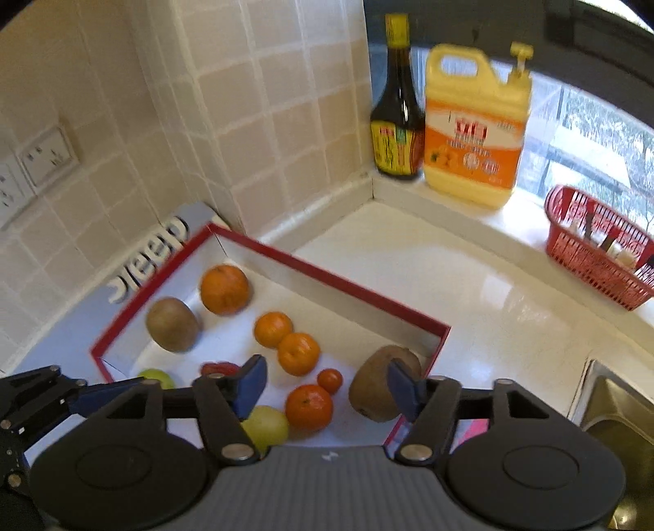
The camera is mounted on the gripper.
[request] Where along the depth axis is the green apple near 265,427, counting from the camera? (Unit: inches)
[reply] 8.9 in.
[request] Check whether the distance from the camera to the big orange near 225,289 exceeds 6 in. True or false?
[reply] True.
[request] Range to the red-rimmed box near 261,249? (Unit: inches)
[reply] 12.8 in.
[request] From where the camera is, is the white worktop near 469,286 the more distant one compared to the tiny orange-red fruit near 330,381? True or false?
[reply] True.
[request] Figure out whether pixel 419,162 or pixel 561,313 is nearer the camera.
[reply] Pixel 561,313.
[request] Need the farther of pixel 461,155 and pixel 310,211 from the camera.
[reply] Pixel 310,211.
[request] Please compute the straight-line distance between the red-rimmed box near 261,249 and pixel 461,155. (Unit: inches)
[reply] 11.5 in.
